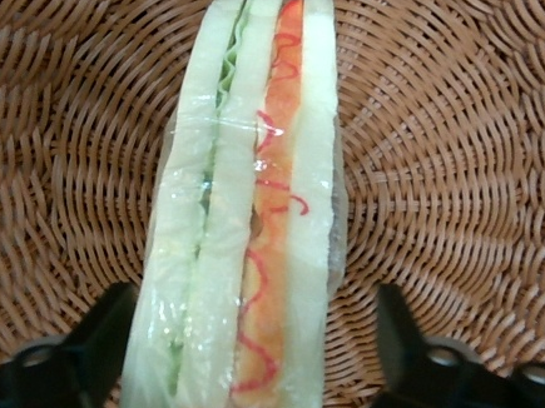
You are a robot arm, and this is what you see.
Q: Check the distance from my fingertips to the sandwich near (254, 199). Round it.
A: ~5 cm
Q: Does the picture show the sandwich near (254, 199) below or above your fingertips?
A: above
